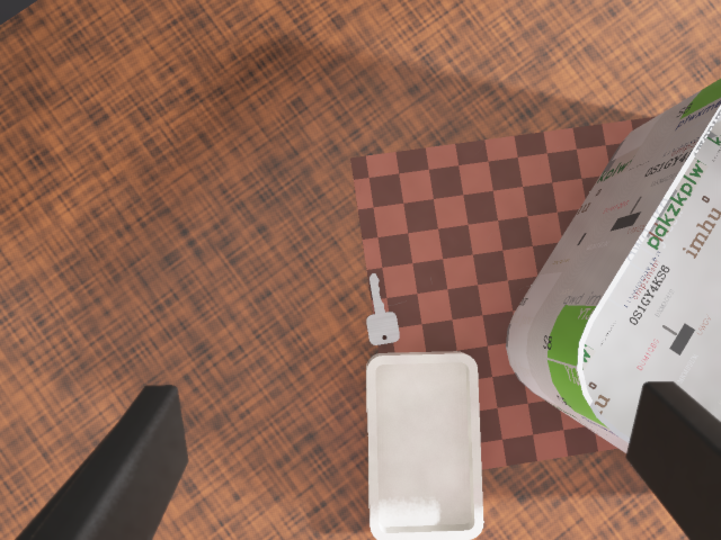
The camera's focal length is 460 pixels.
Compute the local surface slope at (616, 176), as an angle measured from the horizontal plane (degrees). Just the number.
90

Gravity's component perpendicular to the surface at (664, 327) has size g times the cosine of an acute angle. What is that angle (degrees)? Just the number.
0

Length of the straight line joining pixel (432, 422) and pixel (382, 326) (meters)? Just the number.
0.086

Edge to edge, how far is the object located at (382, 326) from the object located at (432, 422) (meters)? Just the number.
0.007

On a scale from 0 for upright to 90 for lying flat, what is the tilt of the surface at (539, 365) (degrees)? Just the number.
0

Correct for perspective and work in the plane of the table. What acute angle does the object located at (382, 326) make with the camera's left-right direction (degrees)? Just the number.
81

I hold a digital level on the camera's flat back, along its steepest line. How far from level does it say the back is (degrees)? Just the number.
4

